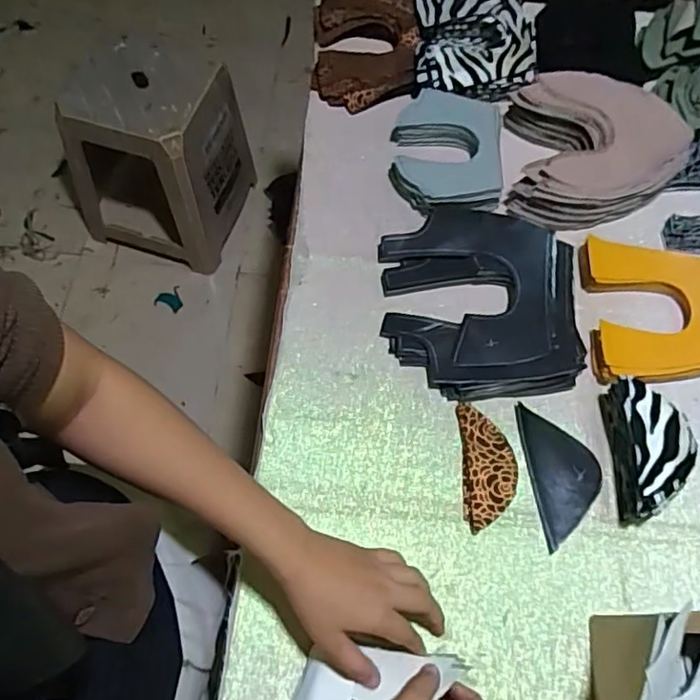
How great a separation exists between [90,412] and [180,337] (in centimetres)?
101.7

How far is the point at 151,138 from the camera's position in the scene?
3.676 feet

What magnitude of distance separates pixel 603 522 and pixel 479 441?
130 mm

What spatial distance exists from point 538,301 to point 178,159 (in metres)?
0.824

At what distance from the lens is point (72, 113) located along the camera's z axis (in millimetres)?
1123

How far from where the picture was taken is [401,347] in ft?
1.976

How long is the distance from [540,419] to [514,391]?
3.5cm

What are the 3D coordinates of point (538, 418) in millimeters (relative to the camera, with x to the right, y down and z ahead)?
(178, 65, 578)

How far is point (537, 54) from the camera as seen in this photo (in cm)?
74.5

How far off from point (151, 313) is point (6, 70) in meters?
0.910

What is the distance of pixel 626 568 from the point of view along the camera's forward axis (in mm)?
533

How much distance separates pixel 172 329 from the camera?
1372 millimetres

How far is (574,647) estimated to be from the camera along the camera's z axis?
0.501 metres

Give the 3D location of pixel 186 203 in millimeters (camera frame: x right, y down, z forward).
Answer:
(-336, -299, 1213)

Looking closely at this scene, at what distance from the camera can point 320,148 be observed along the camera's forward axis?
703 mm

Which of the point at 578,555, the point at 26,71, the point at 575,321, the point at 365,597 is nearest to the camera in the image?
the point at 365,597

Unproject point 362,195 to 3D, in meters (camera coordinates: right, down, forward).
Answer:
(0.014, -0.175, 0.685)

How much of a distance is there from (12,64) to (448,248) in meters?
1.676

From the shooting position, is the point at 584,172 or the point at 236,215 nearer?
the point at 584,172

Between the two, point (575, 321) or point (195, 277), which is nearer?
point (575, 321)

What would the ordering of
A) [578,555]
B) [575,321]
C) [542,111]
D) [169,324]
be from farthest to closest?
[169,324]
[542,111]
[575,321]
[578,555]

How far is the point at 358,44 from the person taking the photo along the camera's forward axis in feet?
2.548

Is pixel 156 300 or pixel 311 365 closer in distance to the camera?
pixel 311 365
